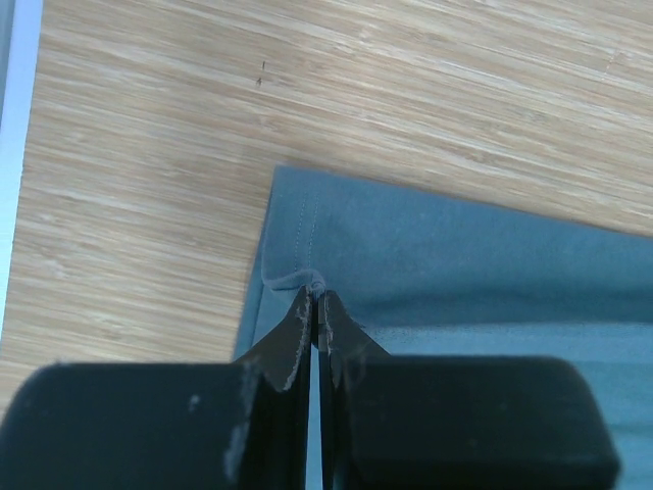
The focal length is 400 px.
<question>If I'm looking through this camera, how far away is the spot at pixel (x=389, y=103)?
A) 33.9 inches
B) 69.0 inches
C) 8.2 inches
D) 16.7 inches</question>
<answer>C)</answer>
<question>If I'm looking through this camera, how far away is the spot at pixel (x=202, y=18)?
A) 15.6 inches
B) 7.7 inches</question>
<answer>B)</answer>
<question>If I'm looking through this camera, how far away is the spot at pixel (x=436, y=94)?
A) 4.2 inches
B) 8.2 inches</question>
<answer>B)</answer>
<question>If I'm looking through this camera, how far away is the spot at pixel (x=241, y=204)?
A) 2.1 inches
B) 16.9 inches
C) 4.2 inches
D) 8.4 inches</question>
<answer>D)</answer>
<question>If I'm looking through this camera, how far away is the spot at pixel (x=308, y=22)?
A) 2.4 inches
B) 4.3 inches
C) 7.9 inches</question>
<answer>C)</answer>
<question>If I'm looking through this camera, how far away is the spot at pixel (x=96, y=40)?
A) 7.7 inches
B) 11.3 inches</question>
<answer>A)</answer>
